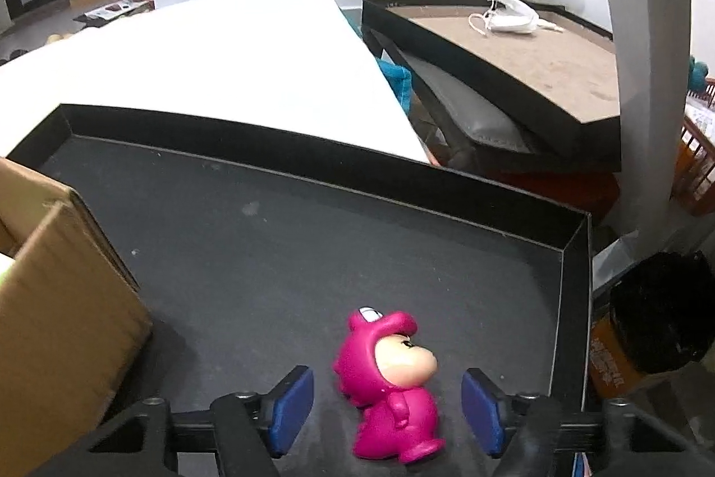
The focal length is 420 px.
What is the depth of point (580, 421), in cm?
8.6
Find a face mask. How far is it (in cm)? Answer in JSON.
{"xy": [507, 16], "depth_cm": 50.3}
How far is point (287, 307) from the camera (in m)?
0.205
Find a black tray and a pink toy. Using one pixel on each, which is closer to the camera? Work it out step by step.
Black tray: pixel (254, 237), depth ≈ 22.6 cm
Pink toy: pixel (379, 366), depth ≈ 14.0 cm
Comparison: 14.0 < 22.6
Closer to the camera: pink toy
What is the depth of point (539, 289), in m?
0.220
